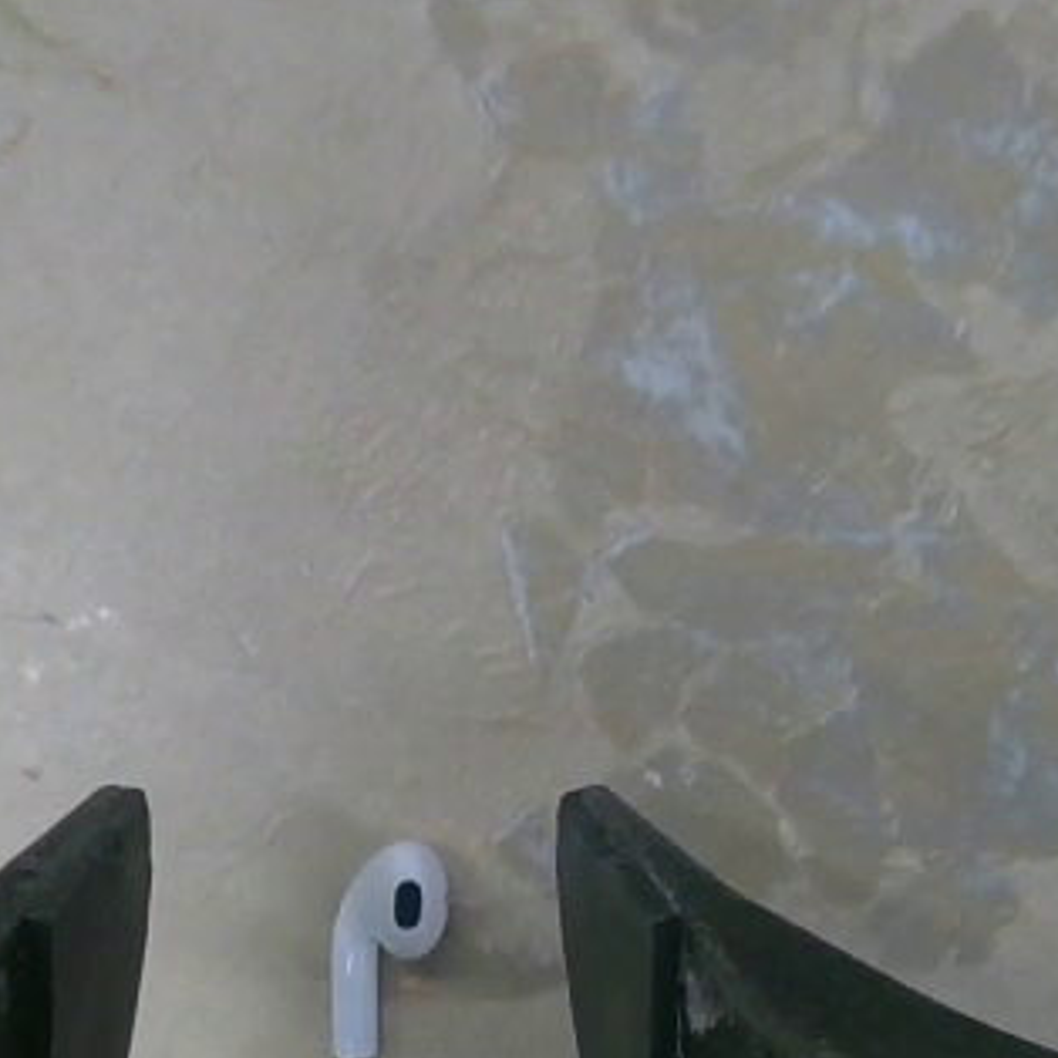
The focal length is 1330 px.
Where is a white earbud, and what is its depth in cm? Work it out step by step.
Location: (395, 901)
Edges: (334, 1032), (427, 846)
Size in pixels = √((427 - 334)² + (1032 - 846)²) = 208 px
Physical size ≈ 3.0 cm
Depth = focal length × physical size / size in pixels = 1330 × 3.0 / 208 = 19.2 cm
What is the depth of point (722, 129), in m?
0.189
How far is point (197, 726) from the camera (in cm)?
19.1
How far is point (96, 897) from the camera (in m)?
0.119
